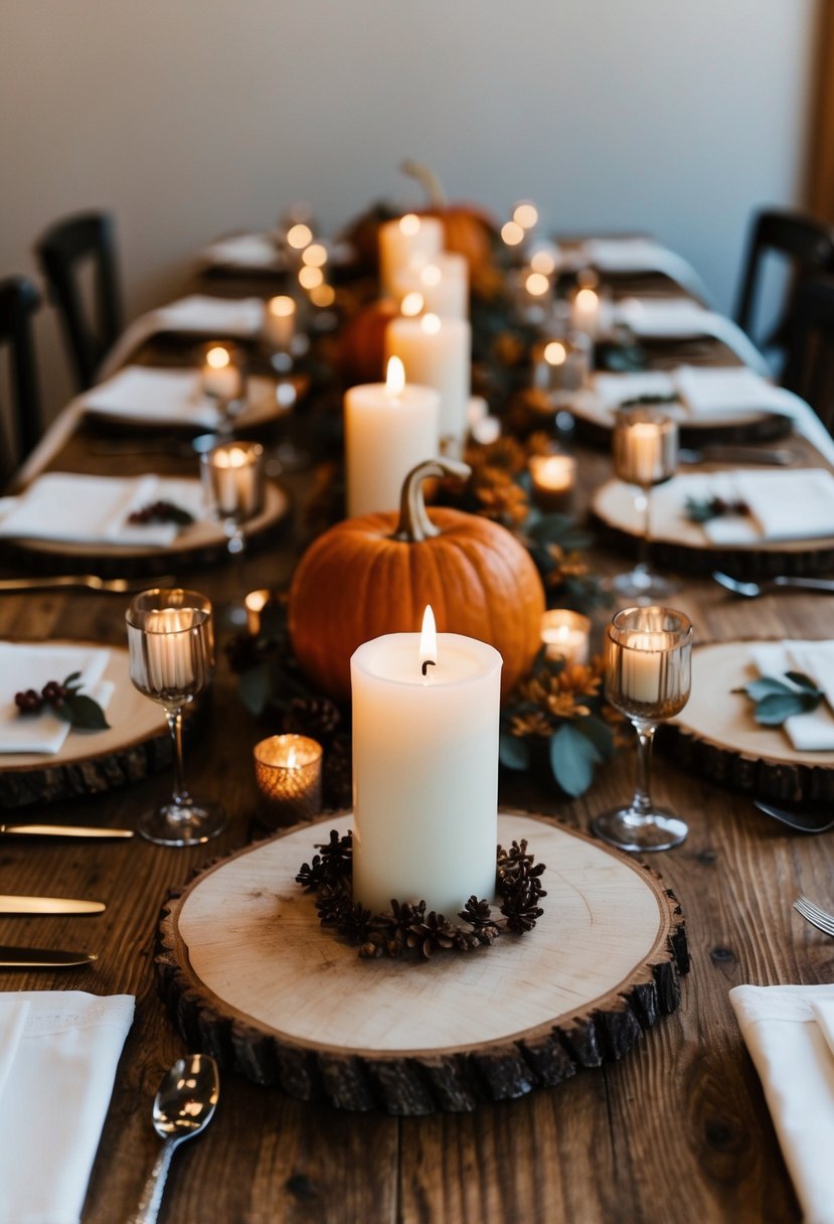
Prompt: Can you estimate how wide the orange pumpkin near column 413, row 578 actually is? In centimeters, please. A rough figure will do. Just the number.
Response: 18

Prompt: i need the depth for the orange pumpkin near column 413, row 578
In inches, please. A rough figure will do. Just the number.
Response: 61

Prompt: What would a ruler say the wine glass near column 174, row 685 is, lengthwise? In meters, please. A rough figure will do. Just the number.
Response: 0.17

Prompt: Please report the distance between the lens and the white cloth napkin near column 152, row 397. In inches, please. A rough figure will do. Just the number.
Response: 97

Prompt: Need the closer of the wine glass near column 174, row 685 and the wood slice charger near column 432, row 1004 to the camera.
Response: wood slice charger

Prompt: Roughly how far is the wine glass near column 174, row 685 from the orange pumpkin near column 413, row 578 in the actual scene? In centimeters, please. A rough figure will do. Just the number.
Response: 23

